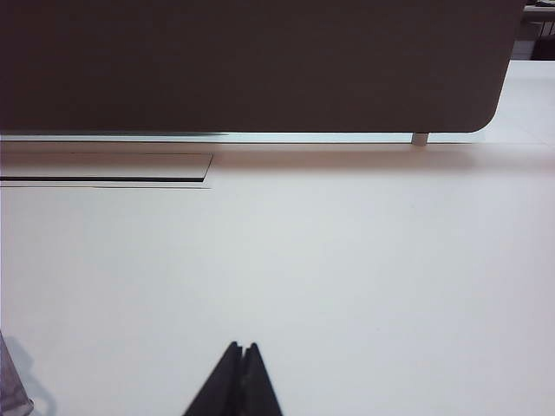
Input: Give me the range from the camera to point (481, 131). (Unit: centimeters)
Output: It's about 69.5 cm away.
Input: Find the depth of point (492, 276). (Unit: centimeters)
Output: Approximately 35.8 cm.
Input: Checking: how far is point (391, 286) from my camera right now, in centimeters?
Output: Roughly 34.3 cm.
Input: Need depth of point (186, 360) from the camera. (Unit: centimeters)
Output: 27.4 cm.
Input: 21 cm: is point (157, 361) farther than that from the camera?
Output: yes
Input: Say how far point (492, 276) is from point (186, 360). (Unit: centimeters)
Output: I'd say 27.3 cm.
